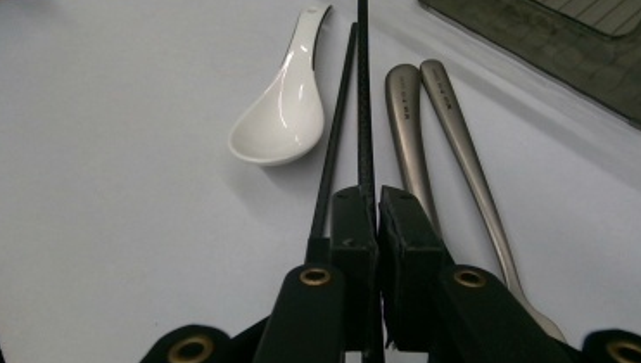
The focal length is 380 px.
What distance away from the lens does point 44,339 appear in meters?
0.15

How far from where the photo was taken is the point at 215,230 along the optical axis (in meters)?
0.17

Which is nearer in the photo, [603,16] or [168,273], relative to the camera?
[168,273]

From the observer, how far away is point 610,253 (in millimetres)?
134

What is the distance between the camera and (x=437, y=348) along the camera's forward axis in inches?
2.69

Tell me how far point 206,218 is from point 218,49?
0.382 feet

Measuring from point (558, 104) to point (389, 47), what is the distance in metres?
0.09

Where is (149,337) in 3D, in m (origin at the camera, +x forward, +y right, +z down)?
(0.145, -0.066, 0.060)

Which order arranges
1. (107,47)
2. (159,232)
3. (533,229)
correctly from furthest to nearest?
1. (107,47)
2. (159,232)
3. (533,229)

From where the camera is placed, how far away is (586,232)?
0.457 ft

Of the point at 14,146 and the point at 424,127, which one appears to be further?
the point at 14,146

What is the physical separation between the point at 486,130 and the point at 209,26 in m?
0.18

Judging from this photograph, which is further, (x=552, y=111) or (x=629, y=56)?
(x=552, y=111)

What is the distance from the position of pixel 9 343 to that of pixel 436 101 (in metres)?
0.21

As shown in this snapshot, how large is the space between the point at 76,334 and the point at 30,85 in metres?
0.17

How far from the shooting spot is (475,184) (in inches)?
6.08

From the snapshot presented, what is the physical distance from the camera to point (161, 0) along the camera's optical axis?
271 millimetres

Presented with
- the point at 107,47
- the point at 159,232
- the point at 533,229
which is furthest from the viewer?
the point at 107,47

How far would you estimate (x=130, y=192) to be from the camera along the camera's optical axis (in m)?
0.18

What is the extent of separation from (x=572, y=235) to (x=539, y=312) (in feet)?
0.11

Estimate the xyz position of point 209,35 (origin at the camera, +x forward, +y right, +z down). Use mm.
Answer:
(241, -70, -92)

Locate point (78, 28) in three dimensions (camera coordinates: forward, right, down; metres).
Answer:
(0.268, -0.168, -0.107)

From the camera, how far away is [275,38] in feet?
0.75
